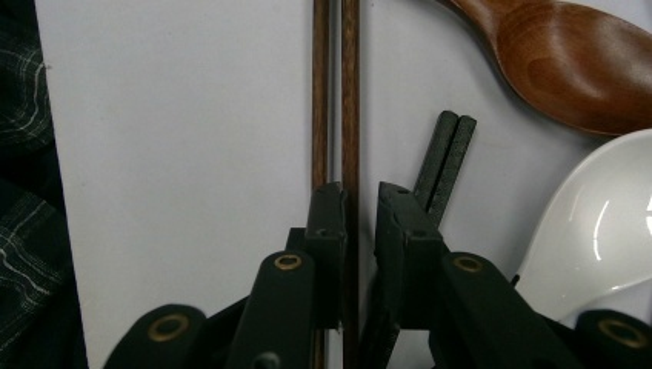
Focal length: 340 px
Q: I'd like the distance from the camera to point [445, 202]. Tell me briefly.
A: Along the camera's viewing axis, point [445, 202] is 113 millimeters out.
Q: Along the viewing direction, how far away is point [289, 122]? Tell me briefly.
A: In this image, the depth of point [289, 122] is roughly 123 millimeters.
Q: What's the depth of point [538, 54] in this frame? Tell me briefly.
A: Point [538, 54] sits 111 millimeters from the camera.
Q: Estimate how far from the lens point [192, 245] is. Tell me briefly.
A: The range from the camera to point [192, 245] is 118 millimeters.
